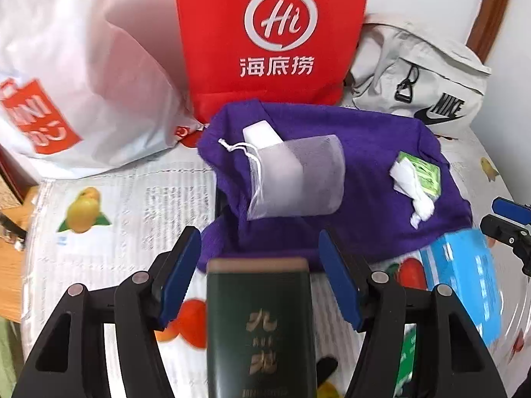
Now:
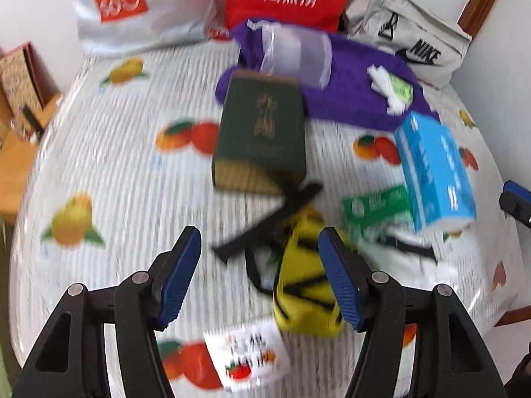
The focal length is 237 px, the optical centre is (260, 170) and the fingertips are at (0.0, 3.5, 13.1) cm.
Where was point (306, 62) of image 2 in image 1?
[311, 187]
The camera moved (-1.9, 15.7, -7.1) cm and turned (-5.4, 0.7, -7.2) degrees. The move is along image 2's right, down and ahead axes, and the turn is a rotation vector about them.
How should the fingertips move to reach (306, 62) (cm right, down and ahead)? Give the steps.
Same point in image 1: (311, 187)
Lens distortion: too large to triangulate
Depth by eye ≈ 30.8 cm
Right of the camera ≈ 6.6 cm
Down from the camera ≈ -15.5 cm
Offset = (right, down, depth) − fingertips = (6.6, -15.5, 30.8) − (0.0, 3.5, 13.1) = (6.6, -19.0, 17.7) cm
Between the fingers? no
